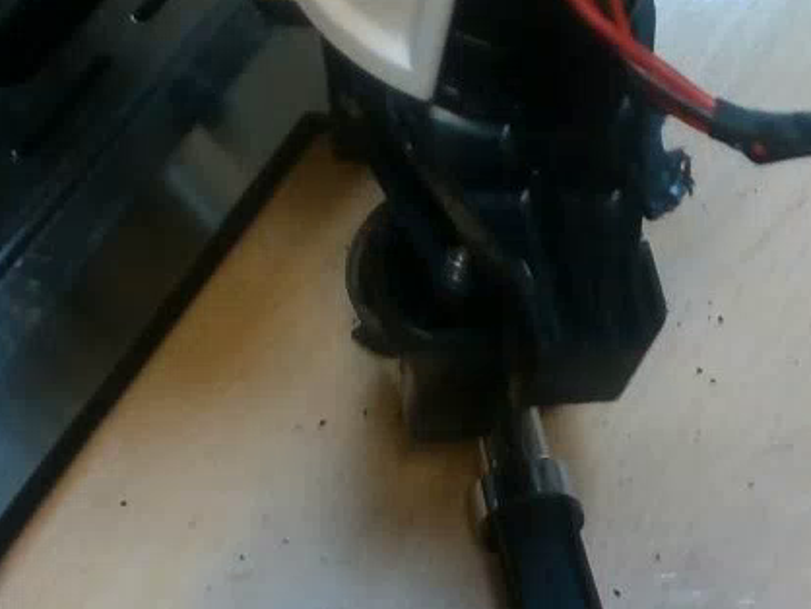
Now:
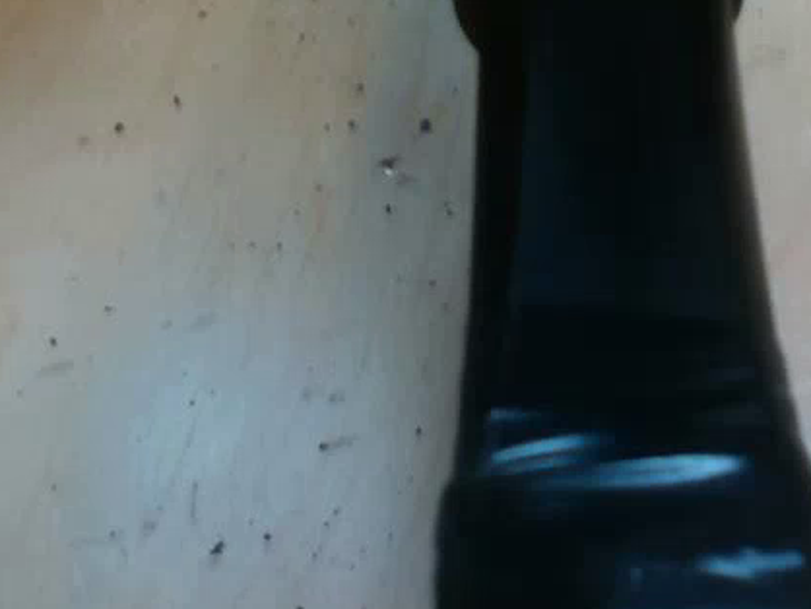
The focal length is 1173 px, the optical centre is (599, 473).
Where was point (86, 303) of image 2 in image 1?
[270, 535]
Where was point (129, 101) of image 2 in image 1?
[332, 407]
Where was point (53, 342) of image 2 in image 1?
[241, 557]
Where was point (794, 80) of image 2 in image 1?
[794, 465]
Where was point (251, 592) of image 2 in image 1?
out of view
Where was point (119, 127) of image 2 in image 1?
[322, 422]
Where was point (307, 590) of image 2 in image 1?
out of view
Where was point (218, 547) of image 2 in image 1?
out of view
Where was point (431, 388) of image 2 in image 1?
out of view
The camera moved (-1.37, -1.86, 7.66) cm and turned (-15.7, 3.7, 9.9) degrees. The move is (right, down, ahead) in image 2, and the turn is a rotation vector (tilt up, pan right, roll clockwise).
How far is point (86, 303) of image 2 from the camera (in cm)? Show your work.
In image 1: (270, 535)
Lens distortion: small
With the camera's turn undone = (270, 535) rotated by (15.7, -3.7, -9.9) degrees = (168, 274)
Shift in x = 168 - 86 = 82 px
Pixels from centre = 168 - 599 = -431 px
Depth = (focal length · move right - pixels from centre · move ahead) / shift = (1173 · (-1.37) - (-431) · 7.66) / 82 = (-1607.01 - (-3301.46)) / 82 = 1694.45 / 82 = 20.7 cm
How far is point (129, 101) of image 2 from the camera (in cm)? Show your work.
In image 1: (332, 407)
Lens distortion: small
With the camera's turn undone = (332, 407) rotated by (15.7, -3.7, -9.9) degrees = (198, 127)
Shift in x = 198 - 129 = 69 px
Pixels from centre = 198 - 599 = -401 px
Depth = (focal length · move right - pixels from centre · move ahead) / shift = (1173 · (-1.37) - (-401) · 7.66) / 69 = (-1607.01 - (-3071.66)) / 69 = 1464.65 / 69 = 21.2 cm
